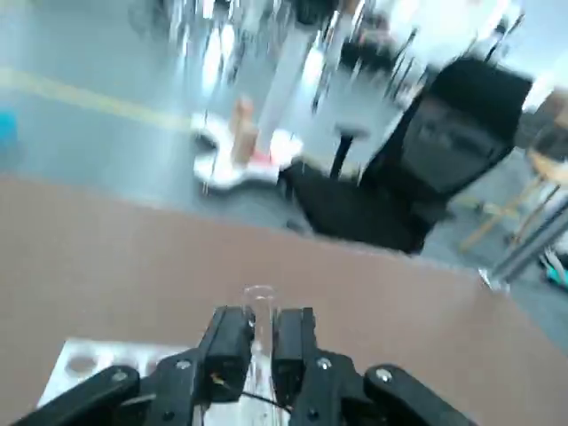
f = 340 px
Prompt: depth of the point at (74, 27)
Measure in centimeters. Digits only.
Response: 330.7

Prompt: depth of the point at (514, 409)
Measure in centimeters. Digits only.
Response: 53.3

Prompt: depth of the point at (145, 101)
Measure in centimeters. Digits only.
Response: 264.0

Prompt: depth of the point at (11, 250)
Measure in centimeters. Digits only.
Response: 43.7

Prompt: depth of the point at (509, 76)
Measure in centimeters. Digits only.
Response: 129.9

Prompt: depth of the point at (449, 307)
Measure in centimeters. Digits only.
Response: 67.7

